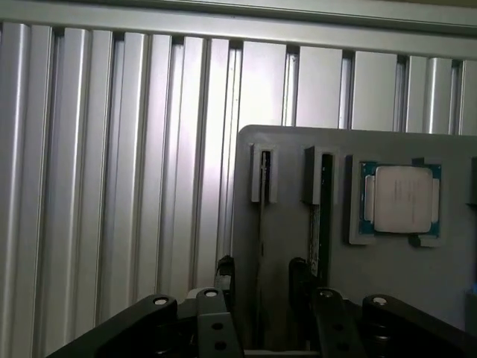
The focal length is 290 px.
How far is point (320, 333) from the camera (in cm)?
8.0
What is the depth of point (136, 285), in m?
0.198
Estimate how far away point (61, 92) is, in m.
0.198
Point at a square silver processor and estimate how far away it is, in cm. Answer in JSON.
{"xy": [403, 188], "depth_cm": 18.3}
